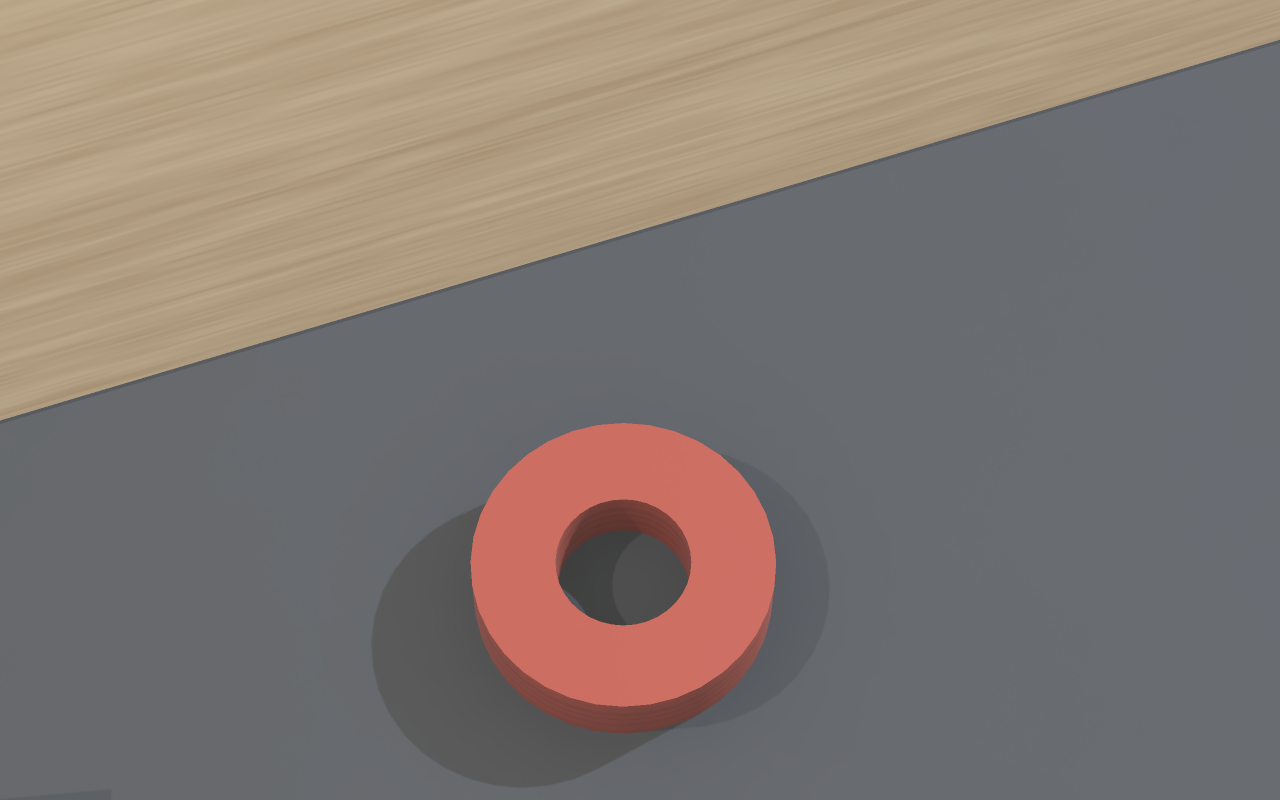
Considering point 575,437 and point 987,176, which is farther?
point 987,176

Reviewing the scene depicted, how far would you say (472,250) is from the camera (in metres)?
1.386

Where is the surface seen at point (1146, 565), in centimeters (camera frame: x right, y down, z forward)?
(12.3, 4.0, 74.2)

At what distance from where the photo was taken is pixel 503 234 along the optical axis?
1382mm

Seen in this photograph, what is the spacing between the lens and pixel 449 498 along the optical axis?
0.748 m

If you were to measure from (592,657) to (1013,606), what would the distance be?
10.5cm

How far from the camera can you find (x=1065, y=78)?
4.691 feet

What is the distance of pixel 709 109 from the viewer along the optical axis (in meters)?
1.343

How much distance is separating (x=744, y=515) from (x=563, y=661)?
2.22 inches

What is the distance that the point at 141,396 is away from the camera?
0.760 meters

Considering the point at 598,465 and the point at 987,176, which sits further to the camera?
the point at 987,176

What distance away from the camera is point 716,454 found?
0.733m

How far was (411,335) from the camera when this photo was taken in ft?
2.517

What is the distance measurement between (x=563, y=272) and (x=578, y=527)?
7.6cm

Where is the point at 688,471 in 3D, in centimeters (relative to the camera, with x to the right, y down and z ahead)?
(1.2, 1.7, 73.1)

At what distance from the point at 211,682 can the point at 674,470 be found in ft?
0.397

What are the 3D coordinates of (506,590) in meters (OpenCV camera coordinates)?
(-0.031, 0.045, 0.718)

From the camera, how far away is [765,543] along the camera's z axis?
723 millimetres

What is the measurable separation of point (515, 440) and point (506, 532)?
38 millimetres
